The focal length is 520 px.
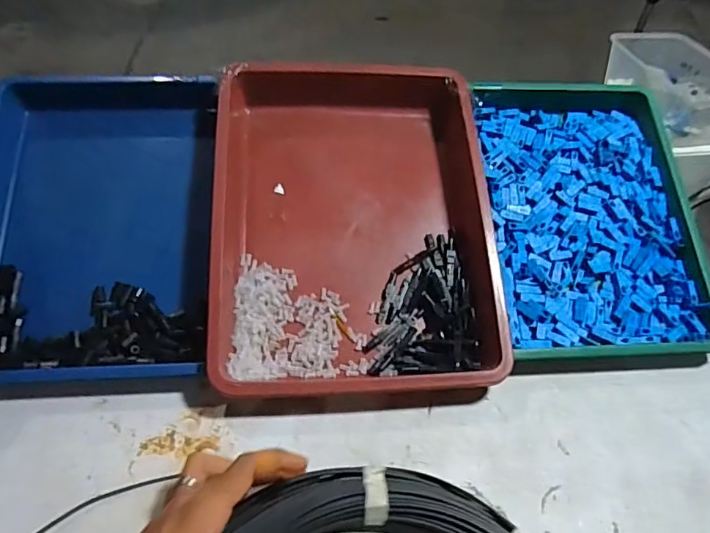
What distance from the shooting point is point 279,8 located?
2319 mm

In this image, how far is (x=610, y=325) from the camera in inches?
20.45

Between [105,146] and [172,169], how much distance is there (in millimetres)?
75

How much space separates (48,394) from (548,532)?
1.417ft

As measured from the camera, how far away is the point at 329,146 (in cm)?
58.7

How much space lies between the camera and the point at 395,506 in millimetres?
378

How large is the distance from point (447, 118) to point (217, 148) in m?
0.250

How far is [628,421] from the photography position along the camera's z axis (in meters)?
0.469

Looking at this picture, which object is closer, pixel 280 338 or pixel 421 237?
pixel 280 338

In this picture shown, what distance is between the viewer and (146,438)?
1.418ft

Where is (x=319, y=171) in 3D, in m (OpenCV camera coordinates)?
(-0.039, -0.104, 0.573)

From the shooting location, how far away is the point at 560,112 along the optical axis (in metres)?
0.615

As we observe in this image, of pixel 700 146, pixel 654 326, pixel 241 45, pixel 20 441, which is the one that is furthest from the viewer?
pixel 241 45

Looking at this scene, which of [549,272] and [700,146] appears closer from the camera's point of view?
[549,272]

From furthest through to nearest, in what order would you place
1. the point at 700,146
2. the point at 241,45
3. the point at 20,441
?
the point at 241,45 > the point at 700,146 > the point at 20,441

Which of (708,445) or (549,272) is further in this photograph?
(549,272)

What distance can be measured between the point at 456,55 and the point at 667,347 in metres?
2.477

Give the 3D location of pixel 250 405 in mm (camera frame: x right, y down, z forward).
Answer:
(-92, 122, 456)

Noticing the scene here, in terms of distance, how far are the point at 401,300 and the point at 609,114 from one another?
0.349 metres

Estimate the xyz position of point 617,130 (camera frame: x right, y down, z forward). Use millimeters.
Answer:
(305, -159, 609)

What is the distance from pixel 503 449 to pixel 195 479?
0.253 meters

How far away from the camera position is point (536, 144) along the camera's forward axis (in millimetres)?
587

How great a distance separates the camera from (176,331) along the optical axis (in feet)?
1.604
